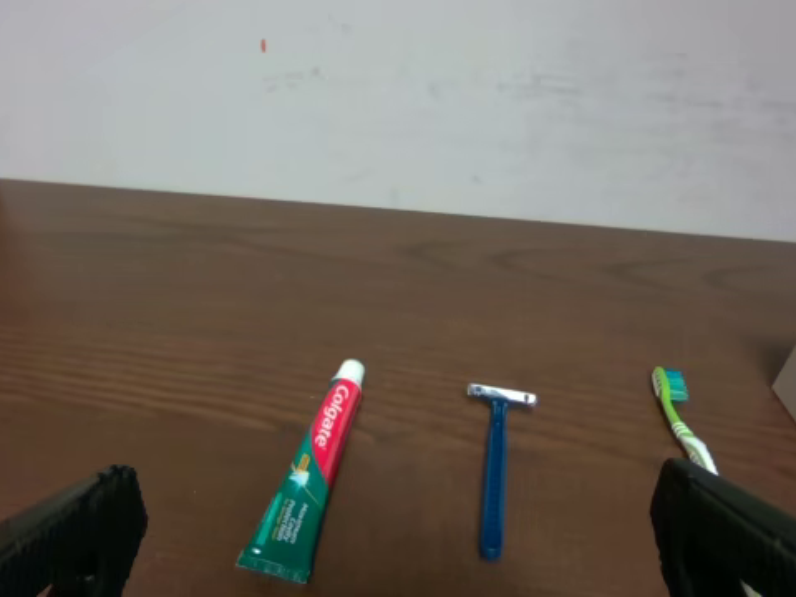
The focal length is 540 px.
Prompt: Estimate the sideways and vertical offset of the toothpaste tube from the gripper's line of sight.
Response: 4.9cm left, then 14.6cm down

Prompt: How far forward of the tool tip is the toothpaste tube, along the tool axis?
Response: 10.4cm

